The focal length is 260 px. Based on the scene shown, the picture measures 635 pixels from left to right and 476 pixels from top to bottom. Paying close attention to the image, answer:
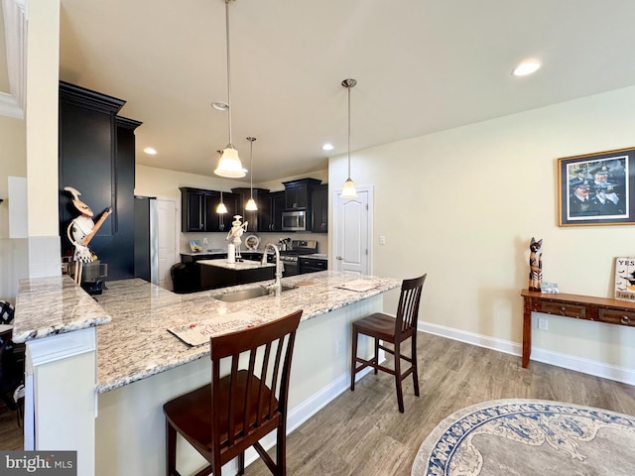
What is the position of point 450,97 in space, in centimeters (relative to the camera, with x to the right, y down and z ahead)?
(130, -137, 256)

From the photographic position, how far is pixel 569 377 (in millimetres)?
2486

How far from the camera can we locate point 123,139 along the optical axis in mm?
2623

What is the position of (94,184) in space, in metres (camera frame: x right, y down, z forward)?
(-1.70, -0.41, 2.00)

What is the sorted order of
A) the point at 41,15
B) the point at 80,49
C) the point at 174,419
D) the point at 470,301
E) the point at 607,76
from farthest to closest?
the point at 470,301
the point at 607,76
the point at 80,49
the point at 41,15
the point at 174,419

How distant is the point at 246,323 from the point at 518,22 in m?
2.43

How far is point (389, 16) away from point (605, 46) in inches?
63.5

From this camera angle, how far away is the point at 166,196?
5.57 meters

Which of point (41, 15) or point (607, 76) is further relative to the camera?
point (607, 76)

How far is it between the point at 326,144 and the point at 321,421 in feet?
11.2

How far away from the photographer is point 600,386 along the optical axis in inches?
92.1

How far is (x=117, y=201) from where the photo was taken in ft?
7.97

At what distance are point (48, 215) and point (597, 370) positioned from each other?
14.6 feet

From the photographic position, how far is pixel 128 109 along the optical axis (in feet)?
9.23

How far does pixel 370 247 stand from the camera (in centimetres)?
413

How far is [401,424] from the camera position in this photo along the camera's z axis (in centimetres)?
190

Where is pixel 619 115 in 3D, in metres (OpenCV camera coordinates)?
(2.78, -1.13, 2.41)

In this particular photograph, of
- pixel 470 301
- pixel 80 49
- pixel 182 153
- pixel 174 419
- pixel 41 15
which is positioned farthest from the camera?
pixel 182 153

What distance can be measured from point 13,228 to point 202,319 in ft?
6.60

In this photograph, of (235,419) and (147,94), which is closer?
(235,419)

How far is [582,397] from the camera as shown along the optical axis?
2.19 metres

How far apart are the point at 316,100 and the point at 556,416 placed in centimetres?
331
